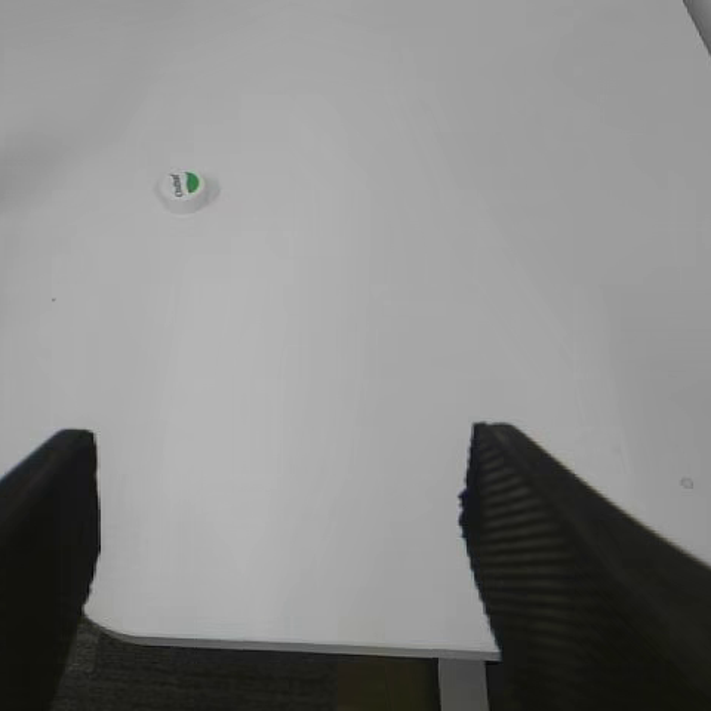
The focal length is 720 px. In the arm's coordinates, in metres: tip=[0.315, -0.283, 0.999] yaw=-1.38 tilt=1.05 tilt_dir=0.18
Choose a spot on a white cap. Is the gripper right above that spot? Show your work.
White cap: at (182, 191)
Where the gripper would land: (272, 708)
Error right in the image ~ -0.056 m
Error up in the image ~ 0.297 m
Image right, in the arm's axes = (cos(yaw), sin(yaw)) = (cos(-1.38), sin(-1.38)) = (0.190, -0.982)
Image up, in the arm's axes = (-sin(yaw), cos(yaw)) = (0.982, 0.190)
Move = error right * image right + error up * image up = -0.056 * (0.190, -0.982) + 0.297 * (0.982, 0.190) = (0.281, 0.111) m
Goal = tip + move = (0.315, -0.283) + (0.281, 0.111) = (0.596, -0.172) m
Length of the move = sqrt(0.281**2 + 0.111**2) = 0.302 m
Lined up (within 0.02 m)? 0.302 >= 0.02, so no
